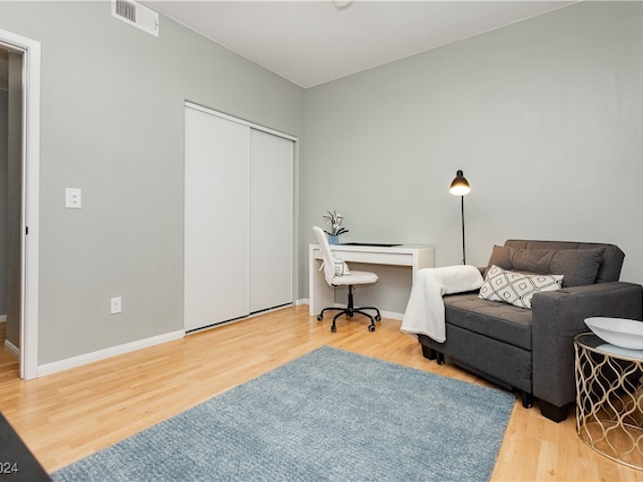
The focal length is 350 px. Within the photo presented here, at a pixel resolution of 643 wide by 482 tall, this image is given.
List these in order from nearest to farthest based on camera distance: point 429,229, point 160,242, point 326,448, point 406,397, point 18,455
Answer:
point 18,455
point 326,448
point 406,397
point 160,242
point 429,229

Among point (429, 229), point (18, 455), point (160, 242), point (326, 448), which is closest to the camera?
point (18, 455)

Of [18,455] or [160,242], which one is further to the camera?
[160,242]

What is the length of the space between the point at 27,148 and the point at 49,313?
3.34 ft

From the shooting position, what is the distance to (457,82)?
10.5 feet

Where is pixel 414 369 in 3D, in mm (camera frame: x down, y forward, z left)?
(832, 2300, -603)

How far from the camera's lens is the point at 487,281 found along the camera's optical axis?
2390 millimetres

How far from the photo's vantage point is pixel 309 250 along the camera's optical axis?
3.75m

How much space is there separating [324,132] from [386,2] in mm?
1627

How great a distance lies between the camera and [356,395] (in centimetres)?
193

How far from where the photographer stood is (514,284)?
7.26 ft

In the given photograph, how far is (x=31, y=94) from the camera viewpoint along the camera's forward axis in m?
2.09

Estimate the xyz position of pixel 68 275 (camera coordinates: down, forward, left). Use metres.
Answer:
(0.22, 2.27, 1.64)

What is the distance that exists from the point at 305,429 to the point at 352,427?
219 millimetres

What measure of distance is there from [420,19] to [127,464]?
3.44 m

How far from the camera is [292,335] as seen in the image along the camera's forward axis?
9.90 ft

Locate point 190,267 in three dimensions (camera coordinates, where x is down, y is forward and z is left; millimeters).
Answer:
(230, 3043, 1134)

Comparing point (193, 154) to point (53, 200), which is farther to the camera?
point (193, 154)

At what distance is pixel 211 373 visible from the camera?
2.21m

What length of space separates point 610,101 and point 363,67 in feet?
7.14

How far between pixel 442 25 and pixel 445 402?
2.89m

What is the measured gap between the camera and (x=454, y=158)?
3.22 m

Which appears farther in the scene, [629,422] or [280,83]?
[280,83]
